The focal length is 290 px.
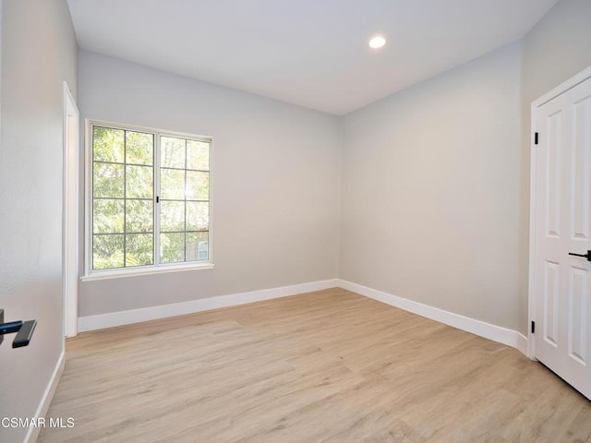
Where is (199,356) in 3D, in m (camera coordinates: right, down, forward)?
(-0.85, 1.19, 2.50)

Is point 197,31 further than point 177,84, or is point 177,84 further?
point 177,84

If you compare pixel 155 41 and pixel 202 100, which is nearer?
pixel 155 41

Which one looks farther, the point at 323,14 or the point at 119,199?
the point at 119,199

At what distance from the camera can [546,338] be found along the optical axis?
2299 millimetres

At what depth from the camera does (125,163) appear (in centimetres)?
325

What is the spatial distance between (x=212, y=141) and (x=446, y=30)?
2.78 meters

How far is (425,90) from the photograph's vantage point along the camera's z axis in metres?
3.50

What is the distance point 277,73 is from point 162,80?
1361 millimetres

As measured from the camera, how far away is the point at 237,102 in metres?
3.87

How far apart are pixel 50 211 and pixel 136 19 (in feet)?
5.97

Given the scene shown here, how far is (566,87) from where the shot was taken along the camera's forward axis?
6.88 ft

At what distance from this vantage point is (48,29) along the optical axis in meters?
1.82

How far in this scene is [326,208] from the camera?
476 cm

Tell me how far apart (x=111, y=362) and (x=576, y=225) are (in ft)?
12.2

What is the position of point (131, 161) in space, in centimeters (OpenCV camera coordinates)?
(-189, -70, 329)

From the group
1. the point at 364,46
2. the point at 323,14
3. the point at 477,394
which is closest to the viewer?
the point at 477,394

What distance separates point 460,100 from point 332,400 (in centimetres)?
323

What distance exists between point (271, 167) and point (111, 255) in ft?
7.50

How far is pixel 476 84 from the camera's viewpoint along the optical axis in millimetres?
3012

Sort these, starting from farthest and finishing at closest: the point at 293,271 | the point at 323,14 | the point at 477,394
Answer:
the point at 293,271 → the point at 323,14 → the point at 477,394

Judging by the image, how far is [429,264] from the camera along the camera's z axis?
3.46 meters

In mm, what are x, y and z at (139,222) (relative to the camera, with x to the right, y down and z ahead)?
(-1825, 16, 3348)
